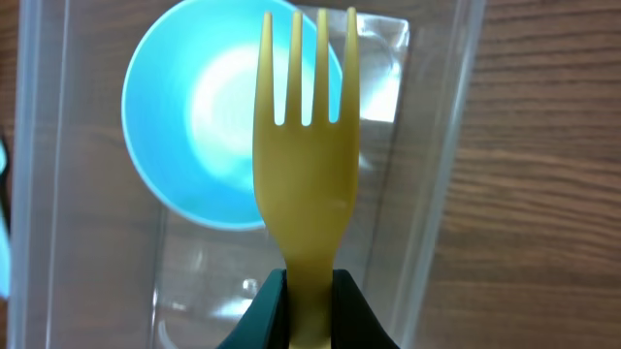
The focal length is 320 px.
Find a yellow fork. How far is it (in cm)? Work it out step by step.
Pixel: (305, 165)
Opposite edges: (254, 177), (356, 177)
Size in the image = 356 - 254 = 102 px
Actual size ≈ 2.8 cm
Depth = focal length · actual size / size in the image = 320 · 2.8 / 102 = 8.8 cm
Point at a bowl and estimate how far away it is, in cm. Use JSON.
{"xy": [190, 78], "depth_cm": 19.6}
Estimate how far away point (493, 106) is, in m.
0.199
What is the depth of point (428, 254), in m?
0.215
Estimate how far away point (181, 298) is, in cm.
25.2
